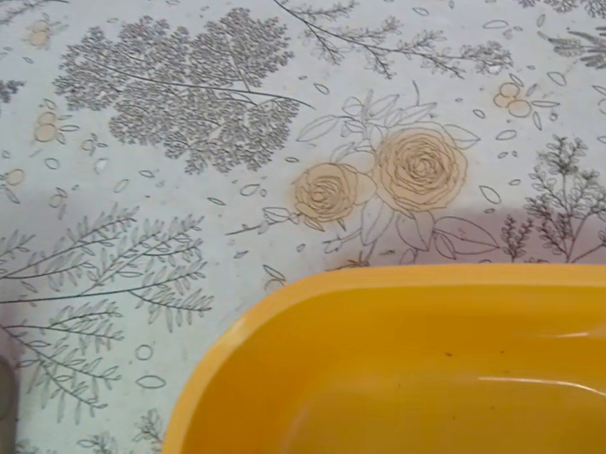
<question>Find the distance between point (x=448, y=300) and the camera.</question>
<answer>0.155 m</answer>
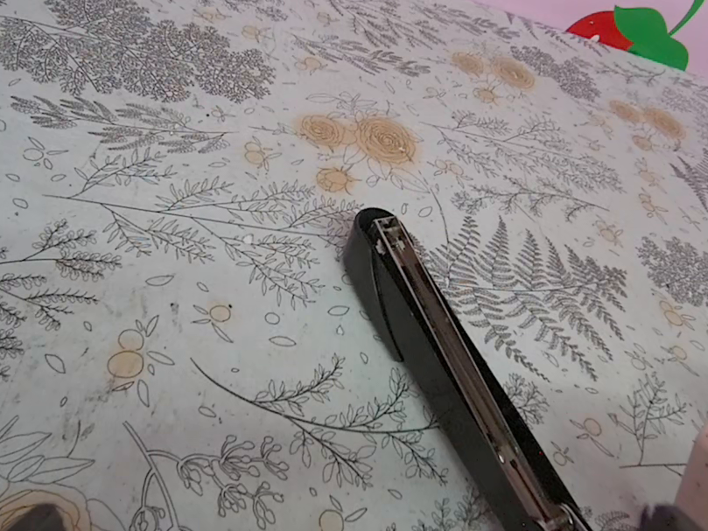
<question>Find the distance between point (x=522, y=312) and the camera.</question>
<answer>0.312 m</answer>
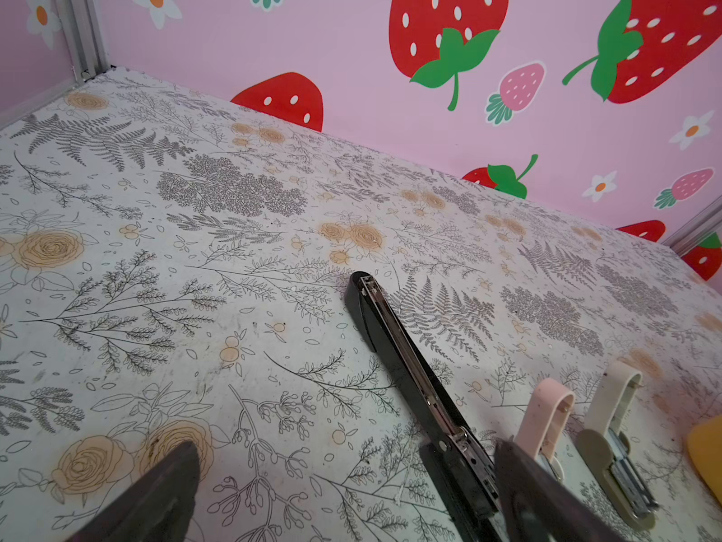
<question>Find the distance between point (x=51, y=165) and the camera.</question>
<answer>0.276 m</answer>
